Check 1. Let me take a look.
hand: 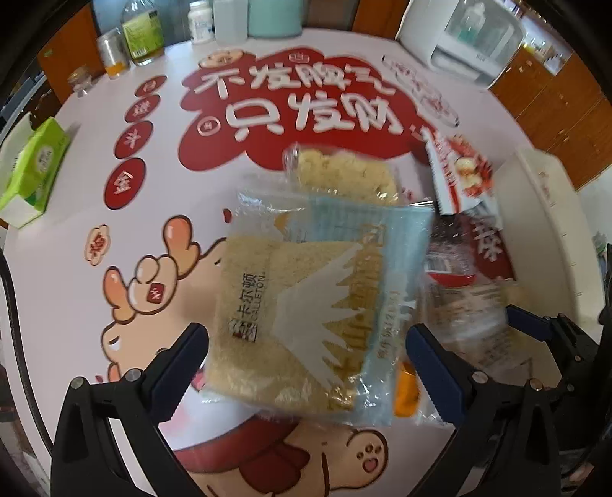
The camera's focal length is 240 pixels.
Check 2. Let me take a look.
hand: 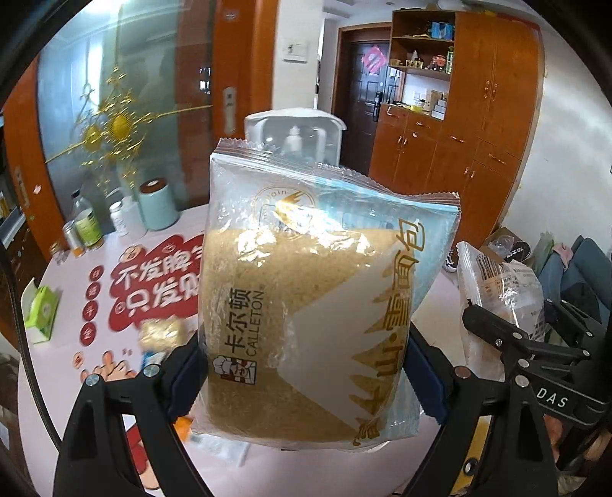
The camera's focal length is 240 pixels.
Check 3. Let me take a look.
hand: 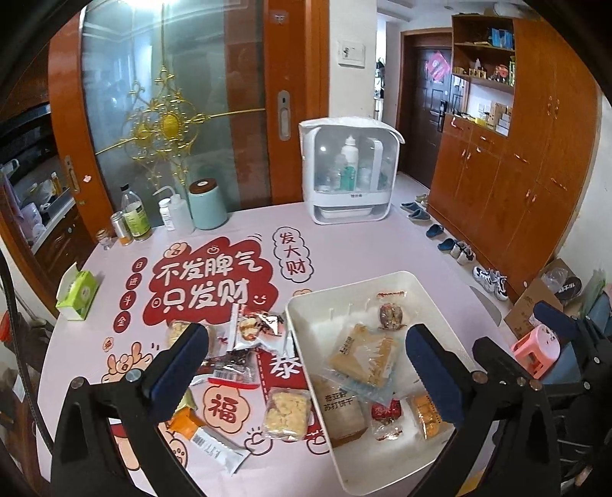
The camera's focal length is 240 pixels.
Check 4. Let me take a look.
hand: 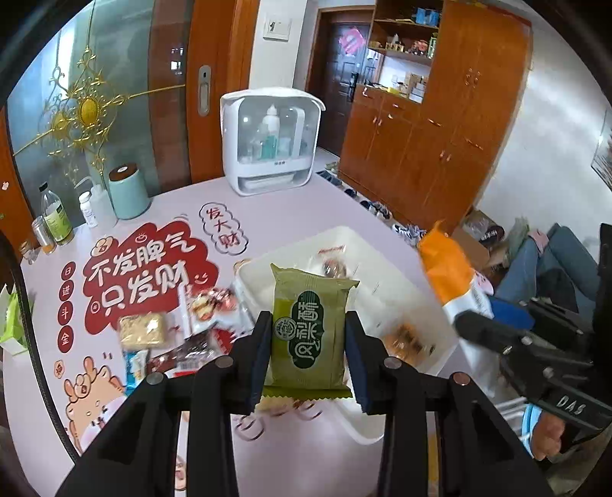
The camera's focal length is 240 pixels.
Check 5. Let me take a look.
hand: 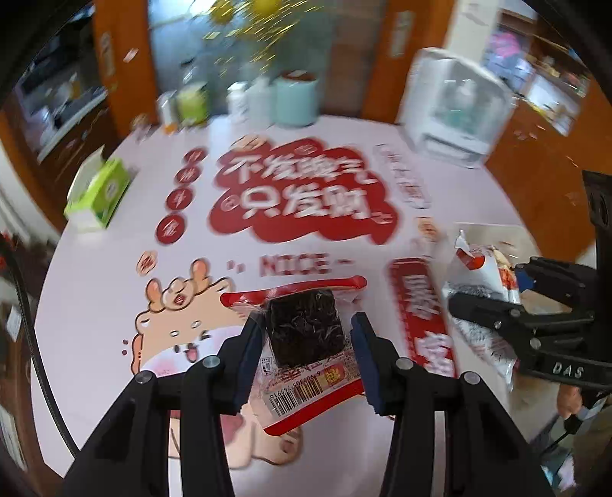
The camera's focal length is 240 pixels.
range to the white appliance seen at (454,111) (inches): 16.1
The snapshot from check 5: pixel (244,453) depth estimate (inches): 7.1
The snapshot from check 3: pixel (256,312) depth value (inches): 15.4
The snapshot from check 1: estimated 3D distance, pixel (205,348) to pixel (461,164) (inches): 9.6
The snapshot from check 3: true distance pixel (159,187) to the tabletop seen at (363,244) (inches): 26.7
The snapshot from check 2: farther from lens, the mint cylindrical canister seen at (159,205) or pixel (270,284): mint cylindrical canister seen at (159,205)
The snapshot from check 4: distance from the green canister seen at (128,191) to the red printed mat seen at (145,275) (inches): 9.8
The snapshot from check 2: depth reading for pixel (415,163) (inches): 68.0
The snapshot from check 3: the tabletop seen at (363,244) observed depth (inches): 24.0
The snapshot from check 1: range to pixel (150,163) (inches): 7.2
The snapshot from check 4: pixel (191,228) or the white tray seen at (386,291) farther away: pixel (191,228)
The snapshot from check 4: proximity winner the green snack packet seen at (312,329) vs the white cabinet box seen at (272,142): green snack packet
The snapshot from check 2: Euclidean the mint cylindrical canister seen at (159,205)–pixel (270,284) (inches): 24.8
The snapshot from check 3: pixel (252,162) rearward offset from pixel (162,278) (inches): 7.3
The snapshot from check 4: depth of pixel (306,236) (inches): 21.8
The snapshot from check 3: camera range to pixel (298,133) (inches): 25.4
